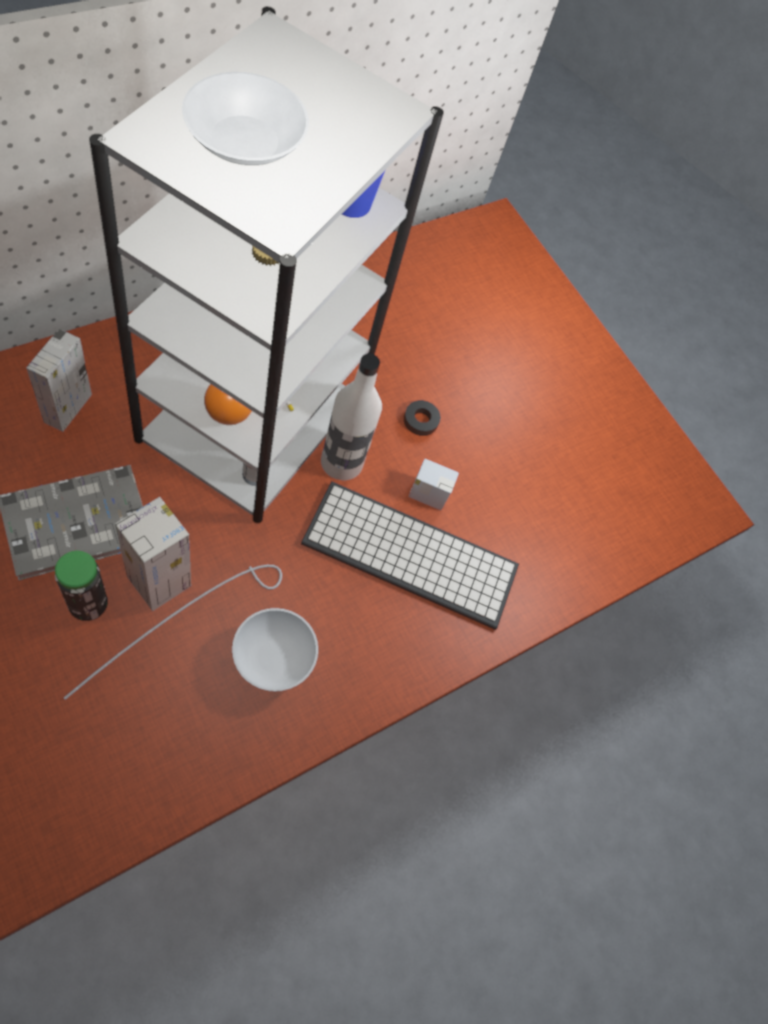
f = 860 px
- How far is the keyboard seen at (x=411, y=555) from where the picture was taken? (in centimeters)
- 145 cm
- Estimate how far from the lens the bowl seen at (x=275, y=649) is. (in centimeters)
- 135 cm
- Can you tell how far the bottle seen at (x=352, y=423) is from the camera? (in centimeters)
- 134 cm
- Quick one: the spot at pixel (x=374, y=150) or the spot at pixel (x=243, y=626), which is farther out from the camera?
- the spot at pixel (x=243, y=626)
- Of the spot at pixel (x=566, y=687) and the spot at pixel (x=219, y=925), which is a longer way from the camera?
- the spot at pixel (x=566, y=687)
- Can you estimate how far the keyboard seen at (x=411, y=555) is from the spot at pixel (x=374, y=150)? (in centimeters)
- 68 cm
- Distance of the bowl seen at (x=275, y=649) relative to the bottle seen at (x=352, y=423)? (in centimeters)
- 38 cm
